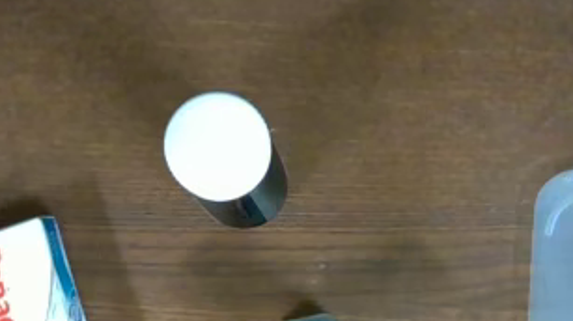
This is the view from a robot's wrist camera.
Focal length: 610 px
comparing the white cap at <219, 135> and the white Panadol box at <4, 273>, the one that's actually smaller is the white cap.
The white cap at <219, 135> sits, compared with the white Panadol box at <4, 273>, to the right in the photo.
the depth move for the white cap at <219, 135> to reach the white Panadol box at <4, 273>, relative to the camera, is farther
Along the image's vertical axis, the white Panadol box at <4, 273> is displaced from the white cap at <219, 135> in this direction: down.
